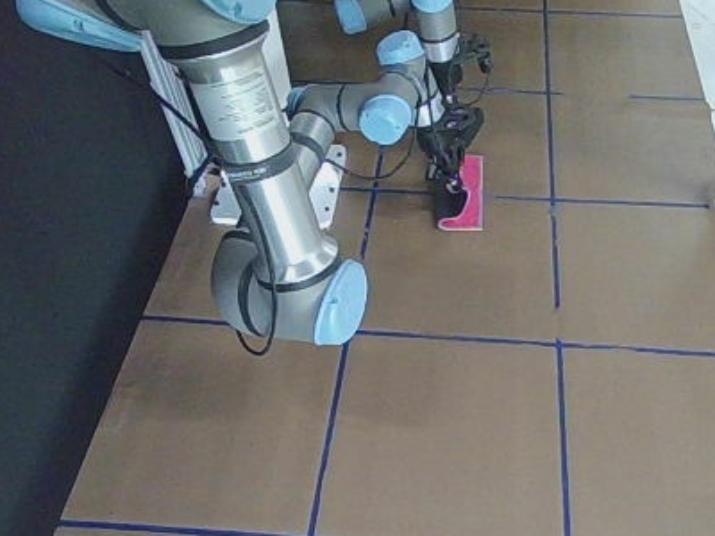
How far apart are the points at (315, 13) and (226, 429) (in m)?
1.376
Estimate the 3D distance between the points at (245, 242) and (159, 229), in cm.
70.0
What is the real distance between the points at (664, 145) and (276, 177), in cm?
114.2
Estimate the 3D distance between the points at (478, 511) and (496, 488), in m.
0.049
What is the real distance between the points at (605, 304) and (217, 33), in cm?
88.7
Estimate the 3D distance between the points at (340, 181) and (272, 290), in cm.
69.6
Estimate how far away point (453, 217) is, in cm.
140.7
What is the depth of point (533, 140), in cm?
158.3
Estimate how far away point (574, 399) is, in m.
1.173
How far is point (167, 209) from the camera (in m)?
1.554
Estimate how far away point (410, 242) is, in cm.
139.6
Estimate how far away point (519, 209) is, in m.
1.449
